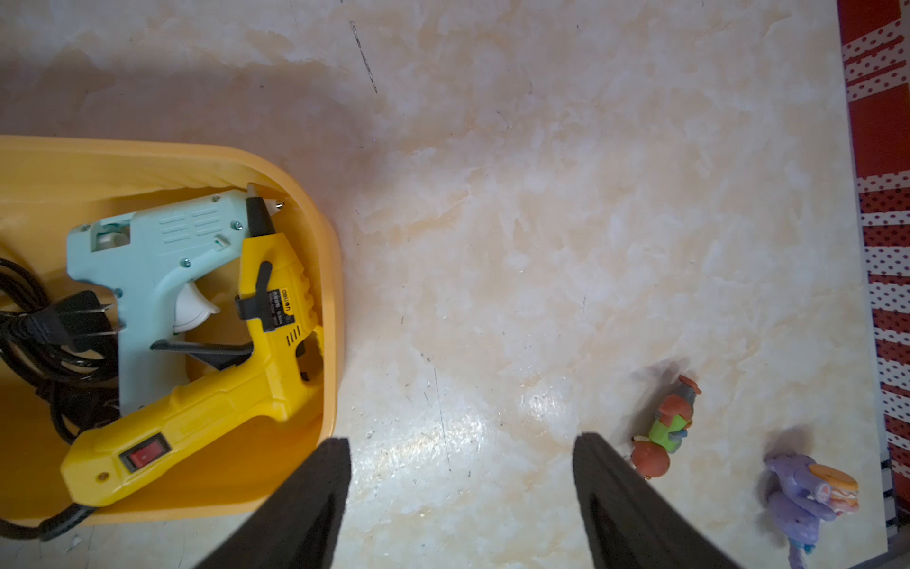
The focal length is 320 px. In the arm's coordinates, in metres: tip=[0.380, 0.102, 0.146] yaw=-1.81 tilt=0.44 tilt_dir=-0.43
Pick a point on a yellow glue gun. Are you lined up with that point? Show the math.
Yellow glue gun: pixel (118, 457)
Spot straight below the gripper: (441, 347)
Gap right in the image ≈ -0.152 m
Gap up in the image ≈ -0.029 m
Image right, in the arm's axes = (cos(yaw), sin(yaw)) = (cos(-1.81), sin(-1.81)) = (-0.237, -0.972)
Image up, in the arm's axes = (-sin(yaw), cos(yaw)) = (0.972, -0.237)
Move = gap right × image right + gap up × image up = -0.152 × (-0.237, -0.972) + (-0.029) × (0.972, -0.237) = (0.008, 0.155) m
New position = tip + move = (0.380, 0.102) + (0.008, 0.155) = (0.388, 0.257) m
Length of the move = √(0.008² + 0.155²) = 0.155 m
Lined up (within 0.02 m)? 0.155 ≥ 0.02, so no
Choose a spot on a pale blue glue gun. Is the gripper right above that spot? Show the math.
Pale blue glue gun: pixel (143, 253)
Spot straight below the gripper: (441, 347)
Gap right in the image ≈ -0.169 m
Gap up in the image ≈ 0.061 m
Image right, in the arm's axes = (cos(yaw), sin(yaw)) = (cos(-1.81), sin(-1.81)) = (-0.237, -0.972)
Image up, in the arm's axes = (-sin(yaw), cos(yaw)) = (0.972, -0.237)
Move = gap right × image right + gap up × image up = -0.169 × (-0.237, -0.972) + 0.061 × (0.972, -0.237) = (0.099, 0.150) m
New position = tip + move = (0.380, 0.102) + (0.099, 0.150) = (0.479, 0.252) m
Length of the move = √(0.099² + 0.150²) = 0.180 m
Lined up (within 0.02 m)? 0.180 ≥ 0.02, so no
